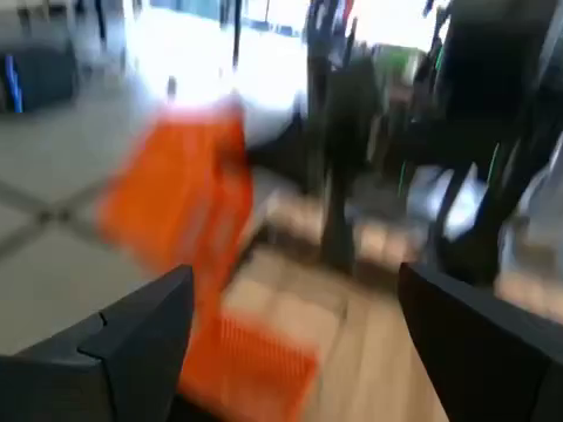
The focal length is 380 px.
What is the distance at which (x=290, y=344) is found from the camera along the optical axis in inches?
18.01

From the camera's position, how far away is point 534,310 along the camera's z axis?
70.9cm

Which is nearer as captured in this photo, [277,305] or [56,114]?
[277,305]

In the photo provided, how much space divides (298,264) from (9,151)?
2.65 metres

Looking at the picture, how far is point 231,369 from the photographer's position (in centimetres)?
47.5

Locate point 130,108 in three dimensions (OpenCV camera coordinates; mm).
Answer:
(-1355, -920, 3338)

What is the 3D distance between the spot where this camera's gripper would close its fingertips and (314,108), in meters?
0.18

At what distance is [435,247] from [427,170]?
1.360 feet

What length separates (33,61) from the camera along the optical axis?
2793 millimetres

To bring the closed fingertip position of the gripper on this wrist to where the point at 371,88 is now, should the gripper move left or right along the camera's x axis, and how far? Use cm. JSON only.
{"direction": "right", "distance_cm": 5.2}

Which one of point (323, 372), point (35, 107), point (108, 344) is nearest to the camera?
point (108, 344)

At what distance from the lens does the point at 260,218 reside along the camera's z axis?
82.0 cm

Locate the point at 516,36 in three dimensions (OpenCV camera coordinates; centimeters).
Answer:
(13.1, -9.8, 21.9)

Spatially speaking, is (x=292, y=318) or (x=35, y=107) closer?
(x=292, y=318)

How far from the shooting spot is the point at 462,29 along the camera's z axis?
22.4cm

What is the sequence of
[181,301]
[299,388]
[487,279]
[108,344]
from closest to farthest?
[108,344] → [181,301] → [299,388] → [487,279]

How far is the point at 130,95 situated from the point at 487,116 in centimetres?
380.8

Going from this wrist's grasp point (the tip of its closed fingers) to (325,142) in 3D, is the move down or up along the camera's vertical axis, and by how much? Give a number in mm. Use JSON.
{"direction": "up", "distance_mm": 67}

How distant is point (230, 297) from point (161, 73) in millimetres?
4079

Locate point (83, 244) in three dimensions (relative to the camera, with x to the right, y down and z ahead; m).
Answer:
(-1.010, 0.171, 1.879)

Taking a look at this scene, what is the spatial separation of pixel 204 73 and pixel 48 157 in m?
2.23

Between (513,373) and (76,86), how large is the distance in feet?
12.80

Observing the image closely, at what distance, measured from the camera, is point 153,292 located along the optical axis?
0.274 ft

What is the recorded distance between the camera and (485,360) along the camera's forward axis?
0.07m

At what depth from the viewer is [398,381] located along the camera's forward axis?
22.11 inches

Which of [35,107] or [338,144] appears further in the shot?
[35,107]

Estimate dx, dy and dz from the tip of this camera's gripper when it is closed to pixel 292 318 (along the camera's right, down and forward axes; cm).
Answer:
(1.3, 15.8, 52.1)
